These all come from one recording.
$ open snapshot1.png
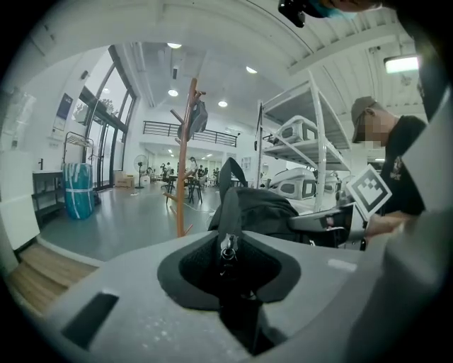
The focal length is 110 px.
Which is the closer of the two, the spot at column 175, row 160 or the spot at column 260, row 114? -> spot at column 260, row 114
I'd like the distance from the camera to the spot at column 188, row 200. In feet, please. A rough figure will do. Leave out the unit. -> 10
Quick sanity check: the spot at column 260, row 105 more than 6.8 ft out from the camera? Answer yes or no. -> No
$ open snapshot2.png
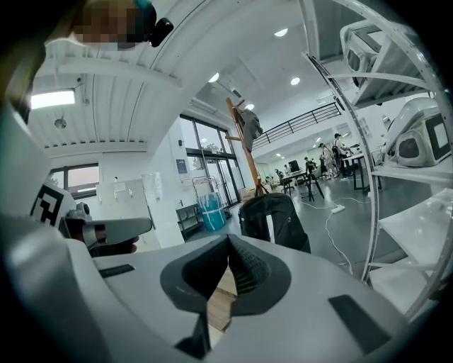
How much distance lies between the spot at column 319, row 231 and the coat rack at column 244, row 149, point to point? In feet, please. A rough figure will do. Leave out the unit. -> 5
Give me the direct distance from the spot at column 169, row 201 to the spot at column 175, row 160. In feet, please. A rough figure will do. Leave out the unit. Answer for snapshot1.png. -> 12
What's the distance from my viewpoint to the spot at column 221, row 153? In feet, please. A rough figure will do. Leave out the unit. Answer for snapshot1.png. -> 22
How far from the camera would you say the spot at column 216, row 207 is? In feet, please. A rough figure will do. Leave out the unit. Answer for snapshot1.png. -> 9
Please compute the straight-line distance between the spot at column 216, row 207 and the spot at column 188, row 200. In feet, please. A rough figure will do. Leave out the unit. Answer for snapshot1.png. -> 3
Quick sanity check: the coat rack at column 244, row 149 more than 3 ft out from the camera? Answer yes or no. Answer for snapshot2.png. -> No
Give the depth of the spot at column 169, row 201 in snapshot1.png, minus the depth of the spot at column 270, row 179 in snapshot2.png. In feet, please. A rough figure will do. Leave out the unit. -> -10
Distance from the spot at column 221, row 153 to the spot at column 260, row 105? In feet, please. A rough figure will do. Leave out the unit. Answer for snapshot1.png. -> 19
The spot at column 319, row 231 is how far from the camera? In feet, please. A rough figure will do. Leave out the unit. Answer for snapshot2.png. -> 4
